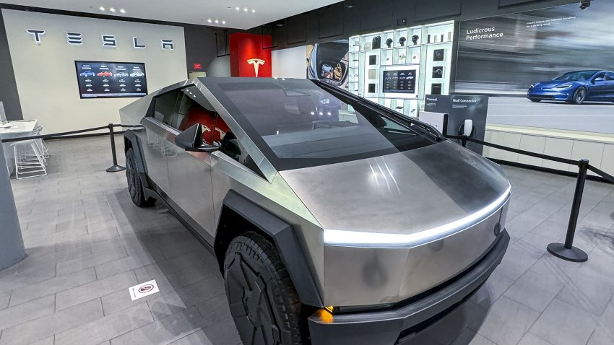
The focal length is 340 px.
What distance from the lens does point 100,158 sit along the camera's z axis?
247 inches

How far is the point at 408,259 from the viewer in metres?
1.09

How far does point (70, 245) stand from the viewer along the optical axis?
2770 millimetres

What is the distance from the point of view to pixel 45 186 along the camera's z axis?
451 cm

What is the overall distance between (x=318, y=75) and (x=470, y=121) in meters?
5.04

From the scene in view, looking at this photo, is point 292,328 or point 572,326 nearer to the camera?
point 292,328

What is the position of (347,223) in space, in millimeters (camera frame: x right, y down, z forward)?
(134, 167, 1105)

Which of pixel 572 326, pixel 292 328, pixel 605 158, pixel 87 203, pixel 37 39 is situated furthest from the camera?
pixel 37 39

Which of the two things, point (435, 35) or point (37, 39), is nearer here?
point (435, 35)

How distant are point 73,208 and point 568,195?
5.67 metres

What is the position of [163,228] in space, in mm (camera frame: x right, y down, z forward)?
(-1295, 506, 3041)

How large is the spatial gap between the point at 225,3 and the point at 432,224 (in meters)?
7.40

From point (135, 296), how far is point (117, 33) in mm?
9321

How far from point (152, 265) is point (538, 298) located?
2562 mm

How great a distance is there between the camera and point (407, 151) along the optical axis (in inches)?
65.0

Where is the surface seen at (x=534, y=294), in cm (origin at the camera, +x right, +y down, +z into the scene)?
(142, 76, 209)

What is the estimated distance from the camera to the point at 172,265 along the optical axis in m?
2.43

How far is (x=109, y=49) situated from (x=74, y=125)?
2254 mm

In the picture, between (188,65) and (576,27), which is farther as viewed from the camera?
(188,65)

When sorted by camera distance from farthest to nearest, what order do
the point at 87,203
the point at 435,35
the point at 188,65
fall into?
the point at 188,65
the point at 435,35
the point at 87,203

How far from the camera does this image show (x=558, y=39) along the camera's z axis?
16.1 ft

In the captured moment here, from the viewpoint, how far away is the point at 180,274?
2303 mm

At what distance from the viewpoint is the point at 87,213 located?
3.50 metres
